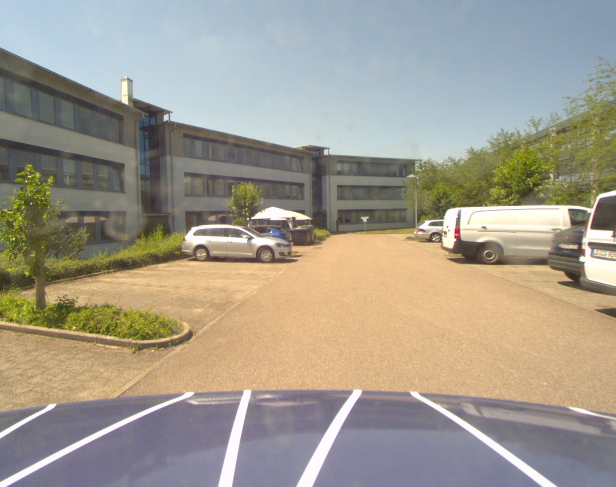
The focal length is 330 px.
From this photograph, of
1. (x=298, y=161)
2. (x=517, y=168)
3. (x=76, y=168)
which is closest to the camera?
(x=517, y=168)

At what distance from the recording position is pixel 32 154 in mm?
13529

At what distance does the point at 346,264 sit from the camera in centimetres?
1277

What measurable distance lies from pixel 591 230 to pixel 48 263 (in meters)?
12.6

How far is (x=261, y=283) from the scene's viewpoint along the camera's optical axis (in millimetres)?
8963

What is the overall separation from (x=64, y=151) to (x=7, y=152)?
294cm

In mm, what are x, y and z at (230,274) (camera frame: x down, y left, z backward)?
(1018, 2578, -10322)

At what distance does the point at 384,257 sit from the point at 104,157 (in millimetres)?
16970

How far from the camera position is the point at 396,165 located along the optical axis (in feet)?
160

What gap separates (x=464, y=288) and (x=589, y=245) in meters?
3.01

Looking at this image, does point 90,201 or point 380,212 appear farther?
point 380,212

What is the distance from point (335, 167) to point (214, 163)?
19.5m

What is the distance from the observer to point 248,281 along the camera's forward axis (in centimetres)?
916

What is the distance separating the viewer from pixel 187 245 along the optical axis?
12.6 metres

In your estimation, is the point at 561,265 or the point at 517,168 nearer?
the point at 561,265

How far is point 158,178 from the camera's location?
2398 cm

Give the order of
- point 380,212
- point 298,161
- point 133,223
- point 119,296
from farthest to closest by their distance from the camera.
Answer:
point 380,212 > point 298,161 > point 133,223 > point 119,296

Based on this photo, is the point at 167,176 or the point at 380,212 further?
the point at 380,212

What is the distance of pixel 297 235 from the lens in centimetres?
2159

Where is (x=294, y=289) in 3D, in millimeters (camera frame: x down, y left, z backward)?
(1136, 419, -8212)

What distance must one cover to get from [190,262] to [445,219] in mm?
9980

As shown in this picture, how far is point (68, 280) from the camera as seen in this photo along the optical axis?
26.0 feet

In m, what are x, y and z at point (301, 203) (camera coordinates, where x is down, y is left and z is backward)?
(-4.80, 1.10, -38.99)
